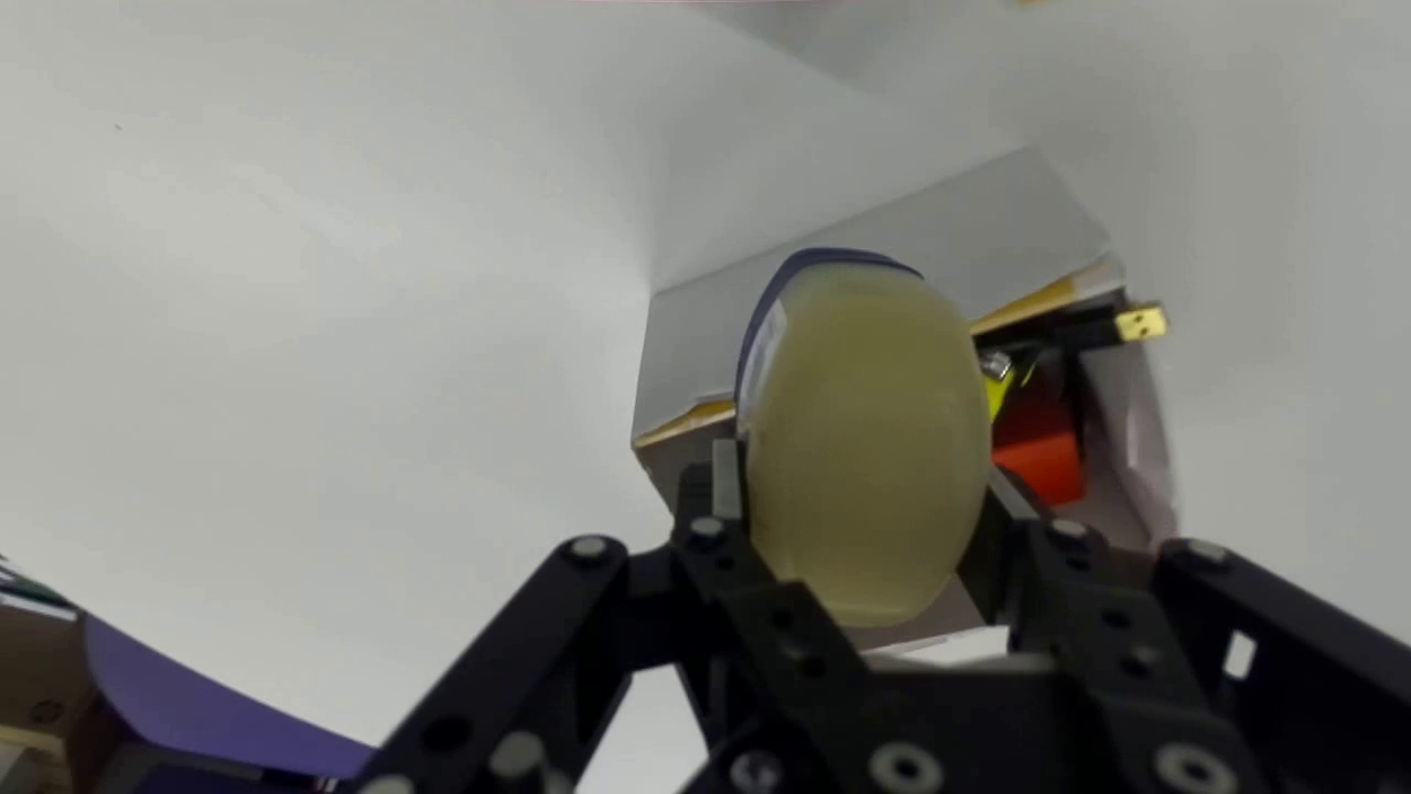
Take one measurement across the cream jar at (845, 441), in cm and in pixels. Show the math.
Physical span ≈ 4.6 cm
Edge pixels: (745, 456), (990, 421)
Apparent span = sqrt((990 - 745)^2 + (456 - 421)^2) = 247 px
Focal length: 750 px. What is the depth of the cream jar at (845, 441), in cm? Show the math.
Distance from the camera = focal length * physical span / apparent span = 750 * 4.6 / 247 = 14.0 cm
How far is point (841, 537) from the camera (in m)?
0.145
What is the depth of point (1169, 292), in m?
0.345
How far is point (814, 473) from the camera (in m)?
0.142
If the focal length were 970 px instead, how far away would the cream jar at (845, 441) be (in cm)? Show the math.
Distance from the camera = focal length * physical span / apparent span = 970 * 4.6 / 247 = 18.1 cm
